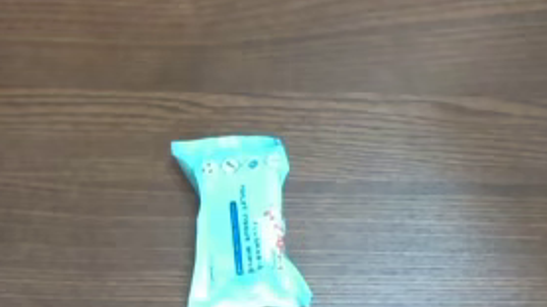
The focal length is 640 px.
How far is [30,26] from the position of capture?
51.9 centimetres

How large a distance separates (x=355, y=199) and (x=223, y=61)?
149 mm

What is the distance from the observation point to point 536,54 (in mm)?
503

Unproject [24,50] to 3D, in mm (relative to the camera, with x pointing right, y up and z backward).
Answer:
(-184, 78, -511)

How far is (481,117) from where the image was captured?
48.4 centimetres

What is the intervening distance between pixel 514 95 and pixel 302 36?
177 mm

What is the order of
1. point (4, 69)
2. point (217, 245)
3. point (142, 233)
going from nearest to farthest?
point (217, 245)
point (142, 233)
point (4, 69)

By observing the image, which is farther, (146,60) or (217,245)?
(146,60)

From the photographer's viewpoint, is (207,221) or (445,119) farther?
(445,119)

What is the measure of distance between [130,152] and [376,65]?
0.196m

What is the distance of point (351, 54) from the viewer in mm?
506

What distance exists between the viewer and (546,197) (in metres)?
0.458

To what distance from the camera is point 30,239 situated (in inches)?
17.97

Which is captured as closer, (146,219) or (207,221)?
(207,221)

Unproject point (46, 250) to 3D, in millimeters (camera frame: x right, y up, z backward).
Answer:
(-148, -64, -453)

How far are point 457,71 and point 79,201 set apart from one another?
298mm

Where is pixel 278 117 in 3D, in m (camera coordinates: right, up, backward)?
(0.005, 0.028, -0.487)

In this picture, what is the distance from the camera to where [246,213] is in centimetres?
42.4

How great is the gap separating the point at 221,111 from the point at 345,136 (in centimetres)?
9.5

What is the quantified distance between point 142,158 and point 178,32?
107 mm

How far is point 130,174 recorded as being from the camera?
472mm

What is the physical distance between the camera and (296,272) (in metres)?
0.416

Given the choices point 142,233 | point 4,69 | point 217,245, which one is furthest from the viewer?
point 4,69
